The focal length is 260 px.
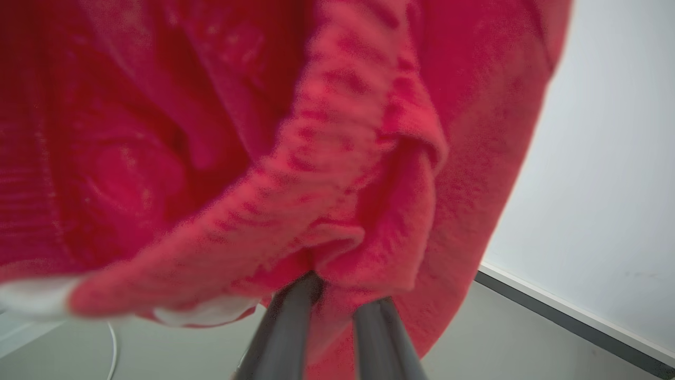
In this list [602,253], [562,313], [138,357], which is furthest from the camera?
[562,313]

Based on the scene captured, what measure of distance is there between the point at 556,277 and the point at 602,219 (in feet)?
0.552

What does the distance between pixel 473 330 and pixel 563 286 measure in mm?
222

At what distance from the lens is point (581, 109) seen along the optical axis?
1.371 ft

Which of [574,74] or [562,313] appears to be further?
[562,313]

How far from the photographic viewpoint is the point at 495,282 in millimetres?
652

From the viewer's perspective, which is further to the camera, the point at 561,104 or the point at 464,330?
the point at 464,330

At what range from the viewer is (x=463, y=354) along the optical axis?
0.532m

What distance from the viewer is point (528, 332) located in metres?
0.557

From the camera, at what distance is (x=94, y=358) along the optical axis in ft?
1.259

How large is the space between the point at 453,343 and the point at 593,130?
1.578ft

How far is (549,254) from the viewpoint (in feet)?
1.818

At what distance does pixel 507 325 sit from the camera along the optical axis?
1.888 feet

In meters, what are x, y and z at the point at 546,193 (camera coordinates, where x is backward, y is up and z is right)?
(-0.512, 0.033, 0.425)

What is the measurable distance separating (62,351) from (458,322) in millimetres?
743

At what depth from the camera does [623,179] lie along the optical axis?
16.36 inches

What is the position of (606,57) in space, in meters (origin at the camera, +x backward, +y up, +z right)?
(-0.369, 0.235, 0.415)

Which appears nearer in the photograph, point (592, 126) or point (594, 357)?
point (592, 126)

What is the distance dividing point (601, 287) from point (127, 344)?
89.5 centimetres

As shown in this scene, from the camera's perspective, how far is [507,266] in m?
0.634

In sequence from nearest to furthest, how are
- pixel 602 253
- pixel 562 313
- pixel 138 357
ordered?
pixel 138 357 < pixel 602 253 < pixel 562 313

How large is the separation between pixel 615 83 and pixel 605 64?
3.4 centimetres

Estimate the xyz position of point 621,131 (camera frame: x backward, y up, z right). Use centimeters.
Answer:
(-39.3, 12.7, 46.2)
